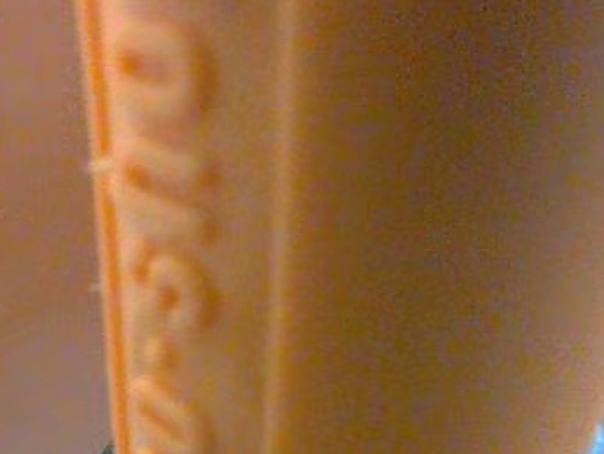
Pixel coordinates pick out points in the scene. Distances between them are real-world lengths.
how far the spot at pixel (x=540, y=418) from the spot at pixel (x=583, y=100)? 23 mm
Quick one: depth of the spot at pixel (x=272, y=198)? 50 mm
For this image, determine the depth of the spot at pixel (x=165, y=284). 55 mm
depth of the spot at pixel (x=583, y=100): 47 mm
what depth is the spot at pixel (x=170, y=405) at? 58 mm
